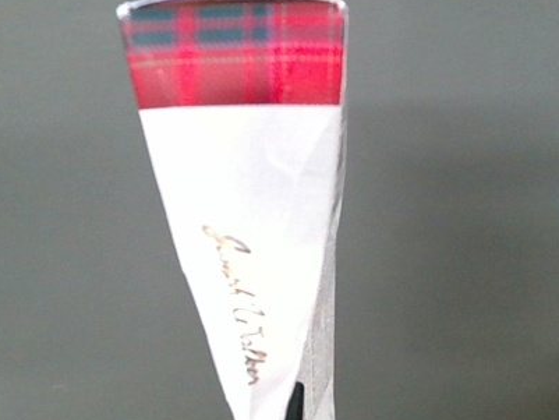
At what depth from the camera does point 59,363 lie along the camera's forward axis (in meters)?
0.609

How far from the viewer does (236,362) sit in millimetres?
116

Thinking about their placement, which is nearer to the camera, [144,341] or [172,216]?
[172,216]

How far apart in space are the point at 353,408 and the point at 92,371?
0.962ft

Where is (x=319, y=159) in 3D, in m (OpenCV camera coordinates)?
(0.008, -0.010, 0.112)

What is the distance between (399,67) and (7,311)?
1.572 ft

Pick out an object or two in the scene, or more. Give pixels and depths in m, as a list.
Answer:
- box (248,214): 0.114 m

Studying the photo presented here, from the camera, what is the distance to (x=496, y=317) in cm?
53.0

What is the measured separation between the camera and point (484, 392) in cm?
55.7

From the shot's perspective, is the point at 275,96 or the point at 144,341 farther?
the point at 144,341

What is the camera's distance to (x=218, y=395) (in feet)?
1.962

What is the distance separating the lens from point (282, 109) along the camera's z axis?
11.1 cm

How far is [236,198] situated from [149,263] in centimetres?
46.5

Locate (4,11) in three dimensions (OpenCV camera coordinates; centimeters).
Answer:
(-24.4, -17.6, 50.1)

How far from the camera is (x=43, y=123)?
20.77 inches

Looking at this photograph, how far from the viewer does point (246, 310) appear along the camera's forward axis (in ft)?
0.378

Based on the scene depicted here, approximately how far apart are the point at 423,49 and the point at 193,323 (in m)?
0.353

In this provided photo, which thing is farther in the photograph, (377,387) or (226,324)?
(377,387)
